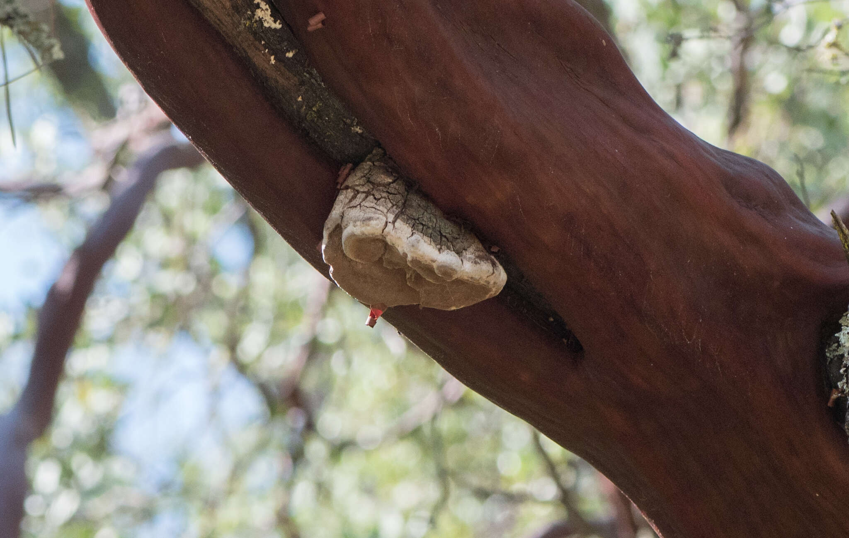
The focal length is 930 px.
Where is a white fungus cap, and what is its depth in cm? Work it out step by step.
Position in the image: (403, 246)
Edge pixels: (333, 204), (488, 297)
Apparent size = sqrt((488 - 333)^2 + (297 - 204)^2) = 181 px
True size: about 6.8 cm
Distance from the camera = focal length * true size / apparent size = 930 * 6.8 / 181 = 34.9 cm
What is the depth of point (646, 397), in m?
0.404
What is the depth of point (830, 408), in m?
0.409
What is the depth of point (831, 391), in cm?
40.7
